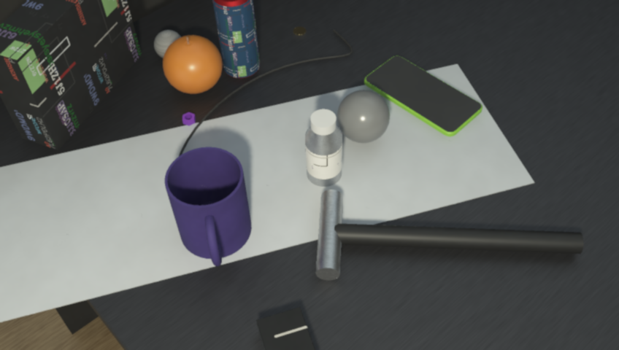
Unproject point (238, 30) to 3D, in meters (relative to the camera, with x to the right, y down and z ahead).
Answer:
(-0.096, -0.195, 0.930)

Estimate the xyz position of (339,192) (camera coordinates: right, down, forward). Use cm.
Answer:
(3.6, 2.1, 83.3)

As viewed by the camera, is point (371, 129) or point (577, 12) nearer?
point (371, 129)

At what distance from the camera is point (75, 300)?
0.775 meters

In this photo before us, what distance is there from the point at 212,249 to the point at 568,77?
57.7 centimetres

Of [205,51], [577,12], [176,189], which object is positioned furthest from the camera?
[577,12]

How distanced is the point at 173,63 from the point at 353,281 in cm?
38.7

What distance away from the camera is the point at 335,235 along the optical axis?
31.19 inches

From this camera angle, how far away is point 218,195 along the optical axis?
847mm

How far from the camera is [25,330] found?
1.715 m

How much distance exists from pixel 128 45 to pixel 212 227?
15.69 inches

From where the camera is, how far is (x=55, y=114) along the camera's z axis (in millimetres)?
893

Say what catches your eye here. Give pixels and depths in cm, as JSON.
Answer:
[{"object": "ball", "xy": [363, 116], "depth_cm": 86.2}, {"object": "bottle", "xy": [323, 149], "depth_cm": 81.5}]

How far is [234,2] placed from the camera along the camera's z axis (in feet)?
2.950

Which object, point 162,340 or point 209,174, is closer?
point 162,340

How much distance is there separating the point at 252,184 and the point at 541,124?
1.297 feet

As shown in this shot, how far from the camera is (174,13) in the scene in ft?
3.619

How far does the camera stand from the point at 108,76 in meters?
0.978
